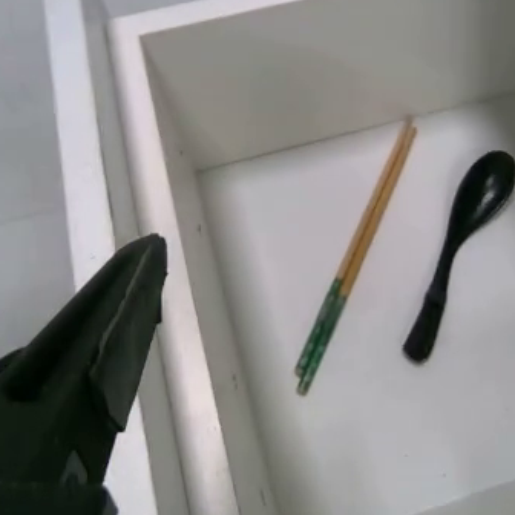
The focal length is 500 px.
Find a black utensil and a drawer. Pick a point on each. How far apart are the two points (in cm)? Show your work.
Black utensil: pixel (485, 189), depth ≈ 37.7 cm
Drawer: pixel (236, 95), depth ≈ 35.6 cm
Gap across the image ≈ 19.4 cm
Depth gap = 37.7 - 35.6 = 2.1 cm
Straight-line distance = sqrt(gap across the image^2 + depth gap^2) = sqrt(19.4^2 + 2.1^2) = 19.5 cm
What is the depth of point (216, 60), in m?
0.33
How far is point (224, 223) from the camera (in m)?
0.40
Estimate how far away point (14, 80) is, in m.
0.97
